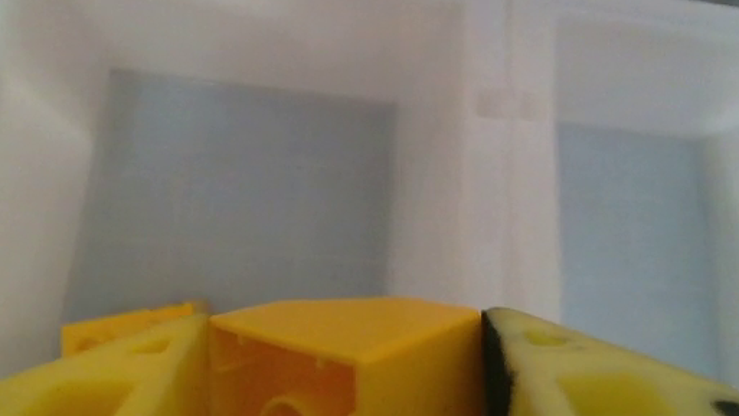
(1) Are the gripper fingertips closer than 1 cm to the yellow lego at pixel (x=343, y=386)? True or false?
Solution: False
